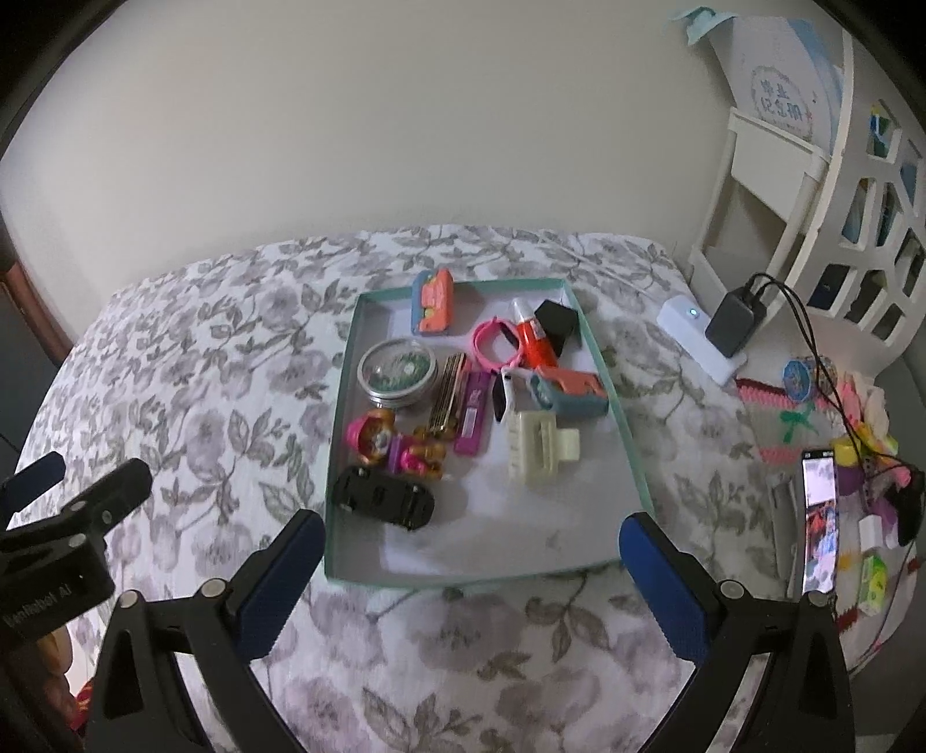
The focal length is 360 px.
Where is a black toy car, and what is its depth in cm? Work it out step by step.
Location: (385, 498)
Endpoints: (376, 520), (392, 473)
Apparent size = √((392 − 376)² + (520 − 473)²) = 50 px
Actual size ≈ 3.5 cm
Depth = focal length × actual size / apparent size = 360 × 3.5 / 50 = 25.2 cm
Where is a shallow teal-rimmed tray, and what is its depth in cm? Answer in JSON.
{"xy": [341, 428], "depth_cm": 27.8}
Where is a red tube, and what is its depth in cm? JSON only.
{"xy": [532, 339], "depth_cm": 30.4}
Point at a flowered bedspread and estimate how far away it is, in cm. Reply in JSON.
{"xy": [191, 376], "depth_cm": 34.6}
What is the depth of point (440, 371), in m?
0.33
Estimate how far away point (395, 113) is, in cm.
37.4
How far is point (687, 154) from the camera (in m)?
0.36
